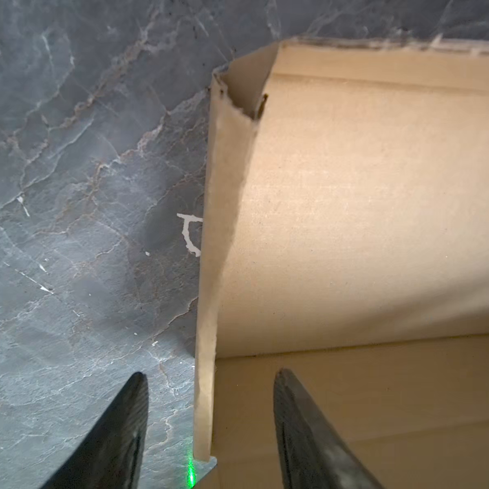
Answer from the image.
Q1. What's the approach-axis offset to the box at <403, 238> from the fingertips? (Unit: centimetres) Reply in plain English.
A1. The fingertips would draw even with the box at <403, 238> after a forward move of 7.0cm.

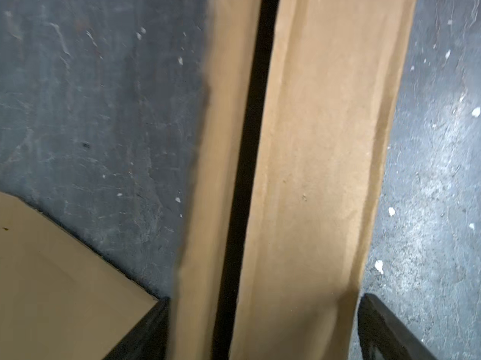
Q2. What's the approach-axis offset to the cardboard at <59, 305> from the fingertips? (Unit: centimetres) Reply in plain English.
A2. The fingertips would draw even with the cardboard at <59, 305> after a forward move of 14.2cm.

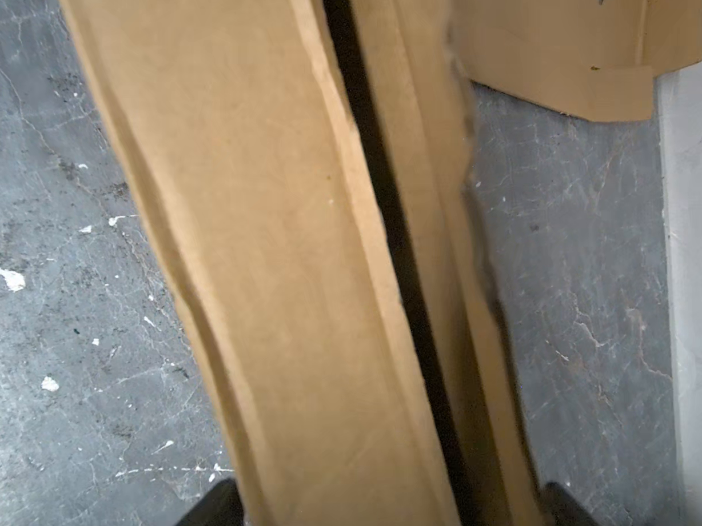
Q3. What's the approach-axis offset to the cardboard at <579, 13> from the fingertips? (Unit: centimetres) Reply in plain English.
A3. The fingertips would draw even with the cardboard at <579, 13> after a forward move of 32.7cm.

